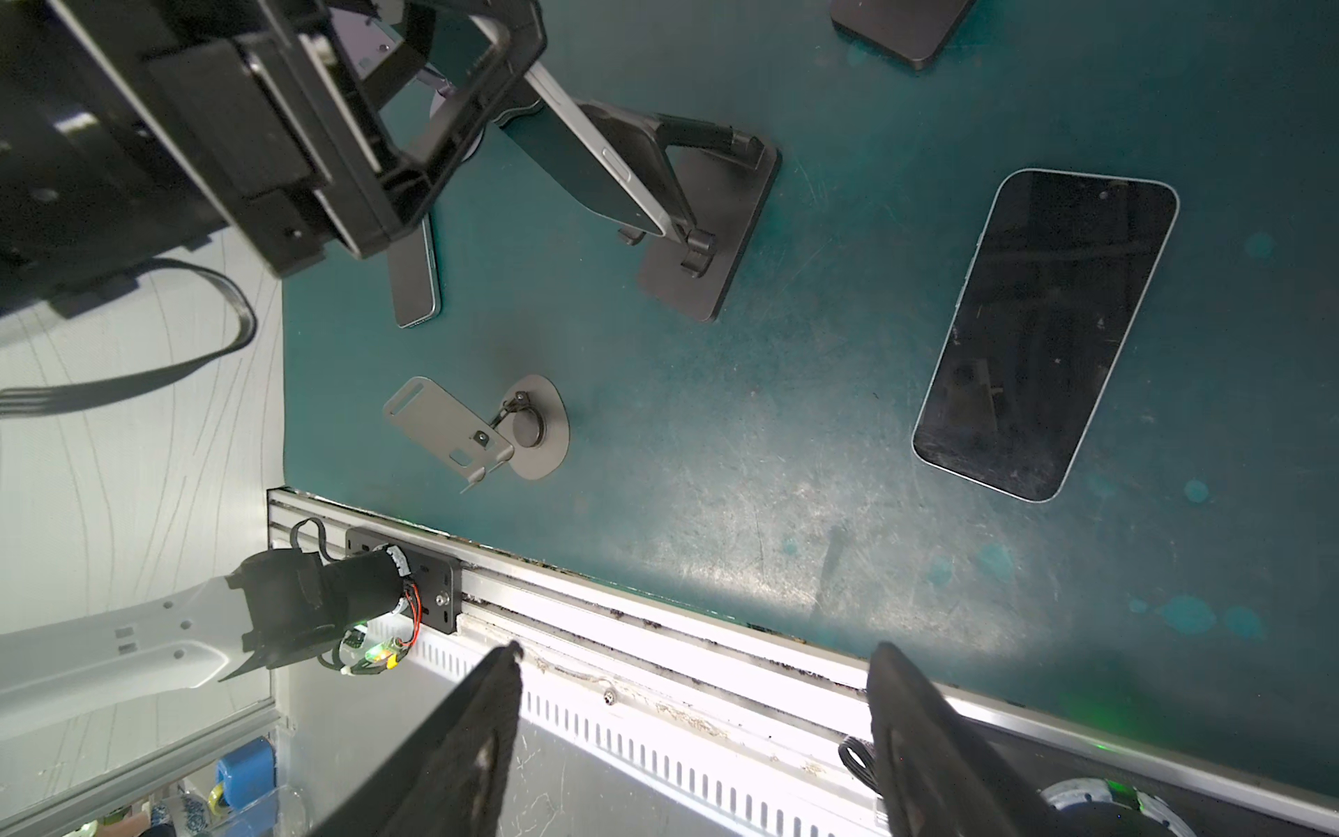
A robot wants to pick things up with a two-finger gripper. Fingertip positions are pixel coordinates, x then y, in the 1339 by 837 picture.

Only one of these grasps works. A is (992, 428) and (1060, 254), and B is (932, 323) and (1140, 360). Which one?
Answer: B

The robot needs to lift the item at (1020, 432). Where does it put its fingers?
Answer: [[932, 317], [1138, 364]]

